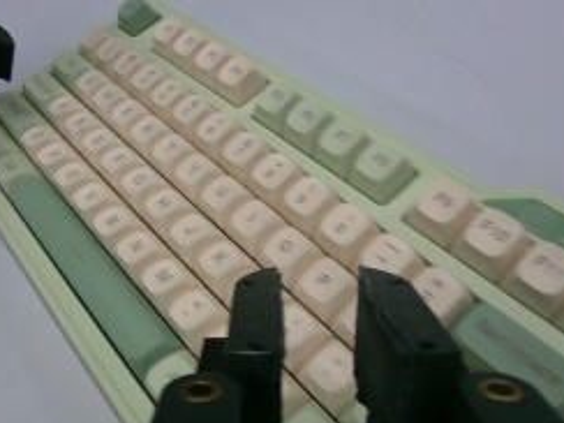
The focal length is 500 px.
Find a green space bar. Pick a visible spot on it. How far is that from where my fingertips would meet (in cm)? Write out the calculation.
Where the fingertips would meet: pixel (313, 306), depth ≈ 11.2 cm
Green space bar: pixel (144, 340), depth ≈ 16.5 cm
Ahead = object depth - fingertip depth = 16.5 - 11.2 = 5.3 cm
Right of the fingertips ≈ -5.1 cm
Down from the fingertips ≈ 1.5 cm
Distance = sqrt(ahead^2 + right^2 + down^2) = sqrt(5.3^2 + (-5.1)^2 + 1.5^2) = 7.5 cm
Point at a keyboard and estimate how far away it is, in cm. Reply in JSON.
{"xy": [167, 169], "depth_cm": 20.9}
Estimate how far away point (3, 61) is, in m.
0.258
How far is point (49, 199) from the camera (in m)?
0.212
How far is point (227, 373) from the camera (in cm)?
7.5
